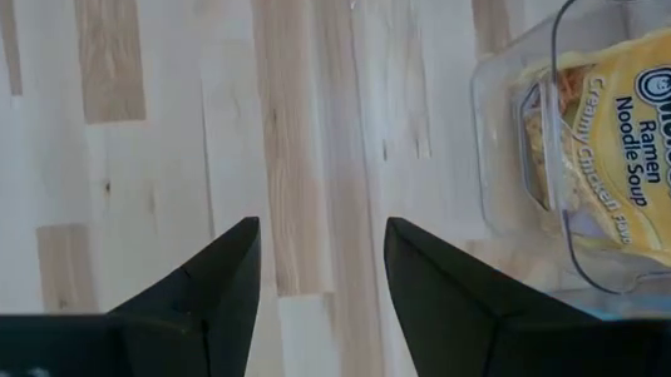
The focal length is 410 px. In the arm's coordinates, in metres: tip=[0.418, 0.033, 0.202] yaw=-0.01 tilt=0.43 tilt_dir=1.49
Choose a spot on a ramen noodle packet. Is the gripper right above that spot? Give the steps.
Ramen noodle packet: at (607, 152)
Spot straight below the gripper: (288, 207)
Gap right in the picture: about 0.204 m
Gap up in the picture: about 0.039 m
Picture right, in the arm's axes = (cos(yaw), sin(yaw)) = (cos(-0.01), sin(-0.01)) = (1.000, -0.010)
Picture up, in the arm's axes = (-sin(yaw), cos(yaw)) = (0.010, 1.000)
Move = gap right * picture right + gap up * picture up = 0.204 * (1.000, -0.010) + 0.039 * (0.010, 1.000) = (0.204, 0.037) m
Target = tip + move = (0.418, 0.033) + (0.204, 0.037) = (0.622, 0.070) m
Distance to move = sqrt(0.204^2 + 0.037^2) = 0.207 m
Lined up (within 0.02 m)? 0.207 >= 0.02, so no
